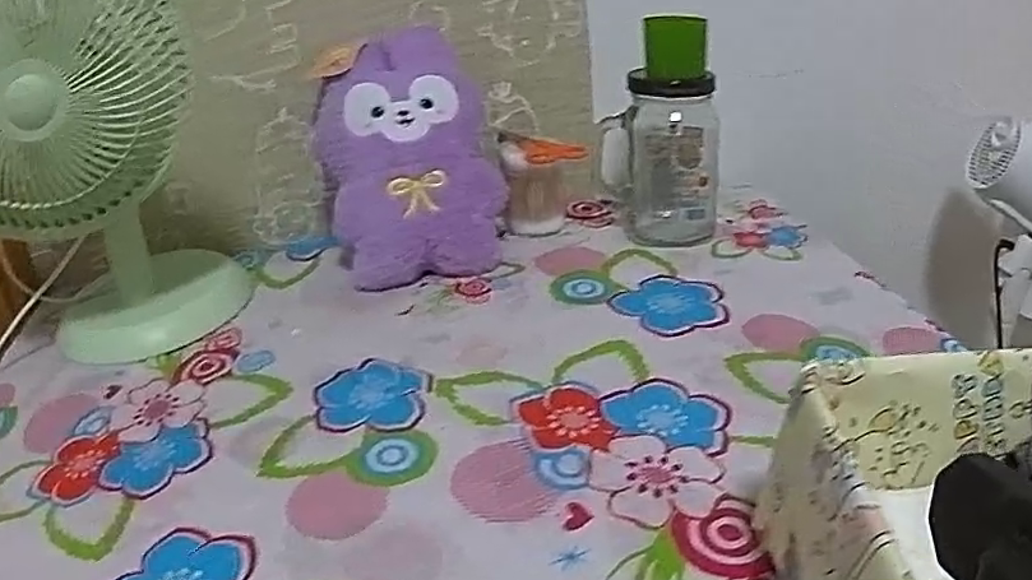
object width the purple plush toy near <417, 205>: 126 millimeters
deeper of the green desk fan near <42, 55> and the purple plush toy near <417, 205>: The purple plush toy
